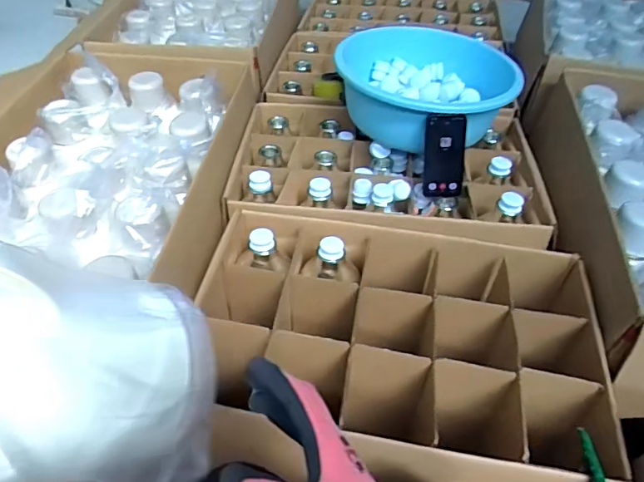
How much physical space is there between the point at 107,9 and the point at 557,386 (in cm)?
121.4

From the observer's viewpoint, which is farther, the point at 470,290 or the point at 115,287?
the point at 470,290

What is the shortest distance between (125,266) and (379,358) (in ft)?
1.288

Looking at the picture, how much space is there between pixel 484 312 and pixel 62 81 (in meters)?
0.919

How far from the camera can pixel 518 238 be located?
85.9cm

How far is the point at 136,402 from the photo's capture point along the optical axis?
326mm

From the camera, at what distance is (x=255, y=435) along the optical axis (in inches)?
20.84

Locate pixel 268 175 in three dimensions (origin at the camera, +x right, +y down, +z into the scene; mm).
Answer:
(-96, -117, 896)

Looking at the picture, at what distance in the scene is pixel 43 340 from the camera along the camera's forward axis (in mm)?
290

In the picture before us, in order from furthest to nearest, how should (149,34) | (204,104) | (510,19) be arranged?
1. (510,19)
2. (149,34)
3. (204,104)

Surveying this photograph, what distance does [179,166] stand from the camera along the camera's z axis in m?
0.849

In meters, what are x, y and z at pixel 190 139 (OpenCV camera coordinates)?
(-0.234, -0.181, 0.891)

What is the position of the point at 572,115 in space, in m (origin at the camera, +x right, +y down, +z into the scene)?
(0.453, -0.226, 0.906)

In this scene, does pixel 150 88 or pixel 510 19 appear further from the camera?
pixel 510 19

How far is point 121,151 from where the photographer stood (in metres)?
0.837

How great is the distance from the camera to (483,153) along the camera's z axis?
93.4 cm

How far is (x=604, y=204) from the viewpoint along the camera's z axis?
77.9cm

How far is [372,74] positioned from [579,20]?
482 millimetres

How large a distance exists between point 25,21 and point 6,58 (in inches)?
7.16

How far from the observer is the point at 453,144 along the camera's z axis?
0.823 metres

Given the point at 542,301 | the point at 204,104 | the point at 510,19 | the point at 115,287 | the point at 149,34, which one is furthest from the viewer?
the point at 510,19

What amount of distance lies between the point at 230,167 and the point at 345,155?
0.736ft

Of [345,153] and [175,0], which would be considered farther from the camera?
[175,0]
